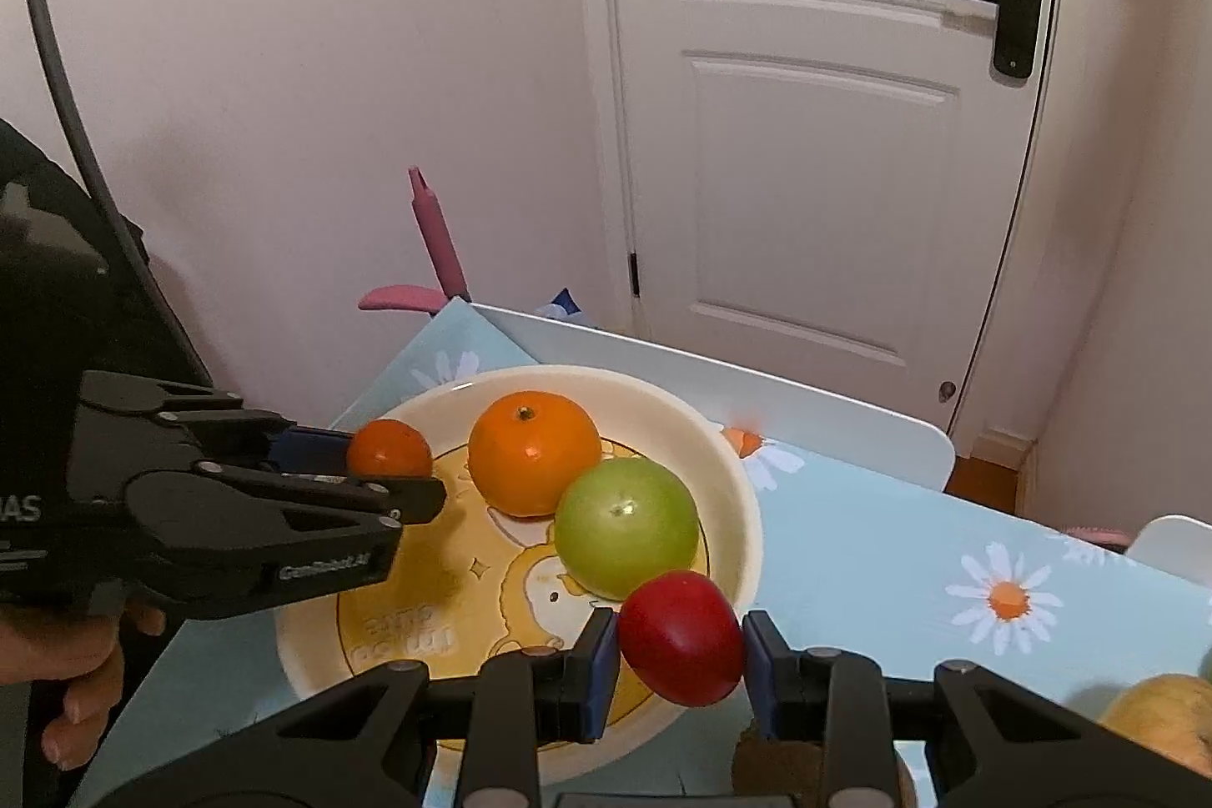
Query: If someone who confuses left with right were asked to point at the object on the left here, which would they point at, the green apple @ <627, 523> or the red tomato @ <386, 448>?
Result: the green apple
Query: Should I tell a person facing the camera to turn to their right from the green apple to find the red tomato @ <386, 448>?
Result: yes
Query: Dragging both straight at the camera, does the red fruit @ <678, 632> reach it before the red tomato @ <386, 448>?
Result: yes
